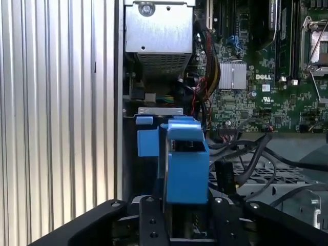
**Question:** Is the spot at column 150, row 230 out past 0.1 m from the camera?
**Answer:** nope

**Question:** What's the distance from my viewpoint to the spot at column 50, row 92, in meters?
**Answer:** 0.34 m

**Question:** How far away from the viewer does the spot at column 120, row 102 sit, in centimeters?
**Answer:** 18 cm

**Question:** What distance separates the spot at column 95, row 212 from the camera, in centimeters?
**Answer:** 10 cm

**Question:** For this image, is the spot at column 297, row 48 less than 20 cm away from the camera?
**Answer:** nope

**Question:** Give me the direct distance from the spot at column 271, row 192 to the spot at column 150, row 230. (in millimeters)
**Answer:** 237 mm

